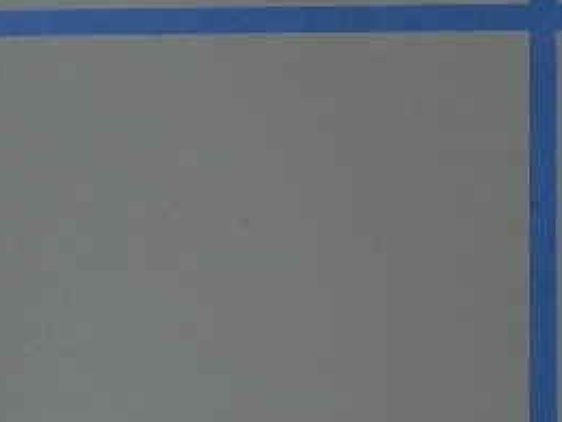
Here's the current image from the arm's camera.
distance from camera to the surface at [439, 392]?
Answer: 37.7 centimetres
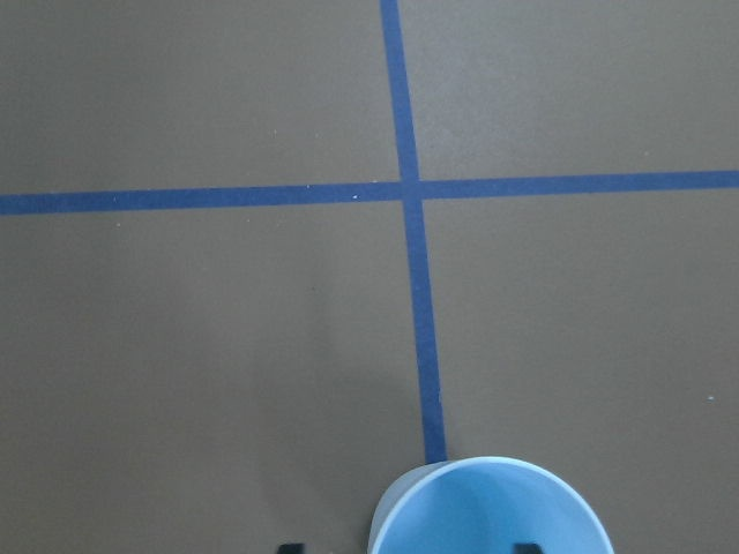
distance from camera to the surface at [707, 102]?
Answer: 29.8 centimetres
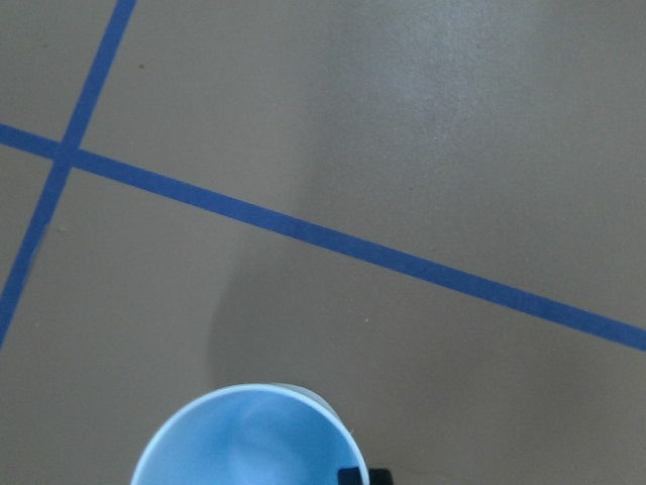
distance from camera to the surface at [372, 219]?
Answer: 24.2 centimetres
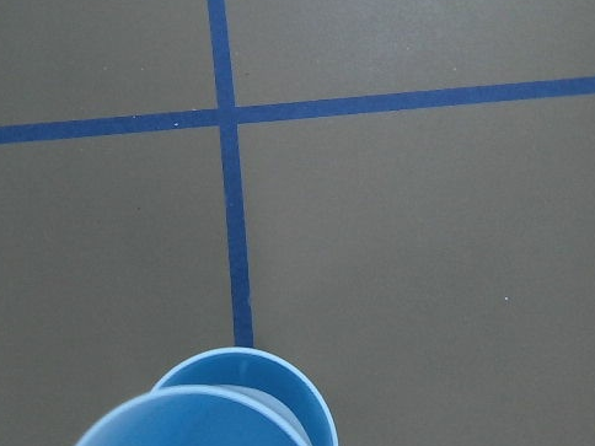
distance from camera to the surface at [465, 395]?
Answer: 29.8 centimetres
